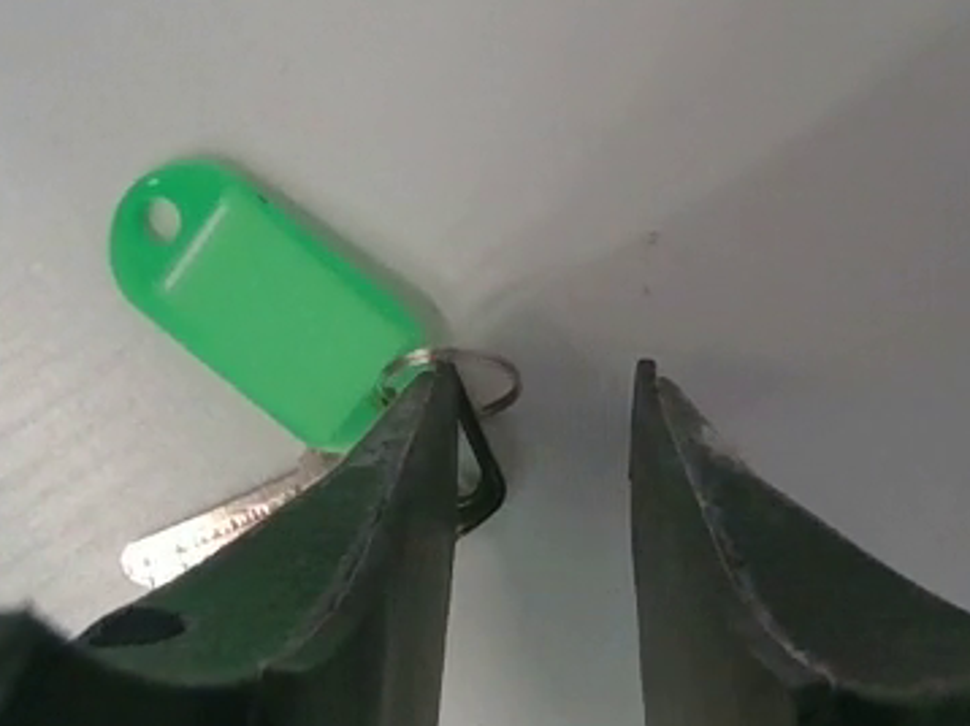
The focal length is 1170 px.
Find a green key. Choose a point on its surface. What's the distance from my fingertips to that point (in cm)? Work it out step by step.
Where the fingertips would meet: at (542, 402), depth ~ 14.9 cm
Green key: at (261, 296), depth ~ 15.6 cm
Forward = object depth - fingertip depth = 15.6 - 14.9 = 0.7 cm
Right of the fingertips ~ -3.7 cm
Down from the fingertips ~ -1.3 cm
Distance = sqrt(forward**2 + right**2 + down**2) = sqrt(0.7**2 + (-3.7)**2 + (-1.3)**2) = 4.0 cm
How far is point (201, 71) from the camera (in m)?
0.159
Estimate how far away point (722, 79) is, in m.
0.155
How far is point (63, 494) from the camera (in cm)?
16.1
